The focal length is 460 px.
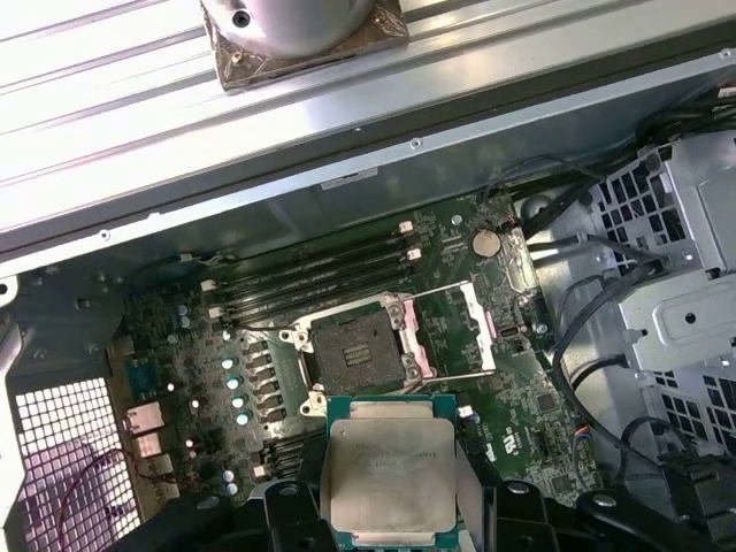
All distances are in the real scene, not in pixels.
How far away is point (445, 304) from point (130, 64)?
0.328m

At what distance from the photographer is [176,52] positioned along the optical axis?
0.382 m

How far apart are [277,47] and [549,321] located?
294 mm

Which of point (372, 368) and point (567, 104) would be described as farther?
point (372, 368)

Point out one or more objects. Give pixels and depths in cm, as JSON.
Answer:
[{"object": "small flat square silver-beige cpu", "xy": [388, 472], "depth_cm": 15.5}, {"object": "thin silvery cpu cover", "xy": [416, 346], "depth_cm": 32.3}]

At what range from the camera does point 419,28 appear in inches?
14.84

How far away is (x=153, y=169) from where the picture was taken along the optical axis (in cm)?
37.1

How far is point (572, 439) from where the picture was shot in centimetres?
32.6

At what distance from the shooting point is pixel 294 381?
33.3 centimetres

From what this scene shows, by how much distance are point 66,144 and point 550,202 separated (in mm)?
395

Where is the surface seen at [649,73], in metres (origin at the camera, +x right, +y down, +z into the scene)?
(0.121, -0.089, 0.192)

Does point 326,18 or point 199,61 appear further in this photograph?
point 199,61

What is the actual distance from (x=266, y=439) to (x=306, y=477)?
0.218m

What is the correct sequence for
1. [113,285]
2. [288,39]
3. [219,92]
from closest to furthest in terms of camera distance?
[113,285]
[288,39]
[219,92]

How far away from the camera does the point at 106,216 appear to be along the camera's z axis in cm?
19.3

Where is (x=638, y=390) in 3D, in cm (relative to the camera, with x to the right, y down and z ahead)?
(20.7, 8.3, 34.1)

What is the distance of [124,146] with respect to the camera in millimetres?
374

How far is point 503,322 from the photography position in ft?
1.095
